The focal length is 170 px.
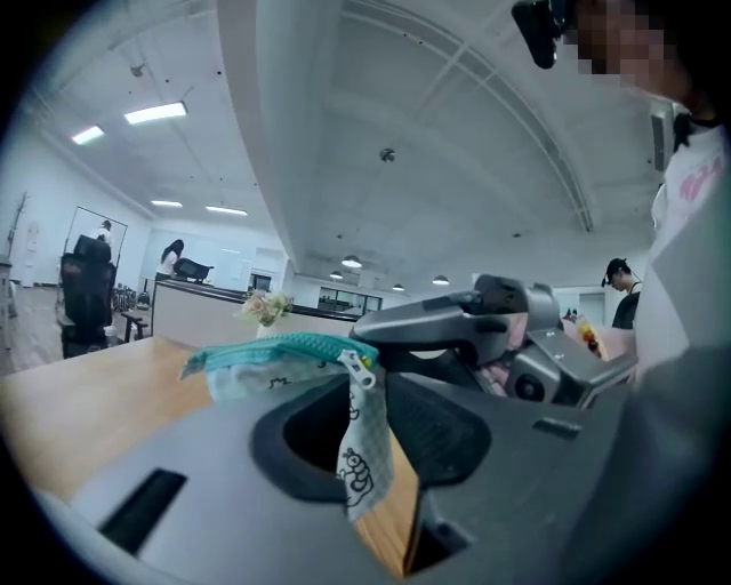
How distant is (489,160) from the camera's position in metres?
1.960

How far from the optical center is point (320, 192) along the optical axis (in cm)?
334.1

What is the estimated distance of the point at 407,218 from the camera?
3.892m

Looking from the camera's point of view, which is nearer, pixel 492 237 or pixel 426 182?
pixel 426 182

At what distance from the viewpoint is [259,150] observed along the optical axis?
1.021 metres

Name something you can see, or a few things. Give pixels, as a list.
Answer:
- printed fabric tag [363,449]

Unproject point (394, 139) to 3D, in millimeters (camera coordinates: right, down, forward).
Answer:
(413, -2206, 2030)

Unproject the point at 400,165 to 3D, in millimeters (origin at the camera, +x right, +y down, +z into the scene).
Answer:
(569, -2106, 2489)

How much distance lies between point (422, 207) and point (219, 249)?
203.85 inches

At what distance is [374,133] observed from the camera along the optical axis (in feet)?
6.430

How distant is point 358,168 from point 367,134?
0.715 metres

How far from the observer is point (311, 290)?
6.021 meters

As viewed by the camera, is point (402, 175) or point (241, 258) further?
point (241, 258)

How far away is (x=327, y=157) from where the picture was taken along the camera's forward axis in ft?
8.075

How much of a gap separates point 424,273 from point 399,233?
2297mm

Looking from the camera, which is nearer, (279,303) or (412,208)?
(279,303)

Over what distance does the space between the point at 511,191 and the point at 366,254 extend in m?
4.413

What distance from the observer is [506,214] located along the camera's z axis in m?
2.922
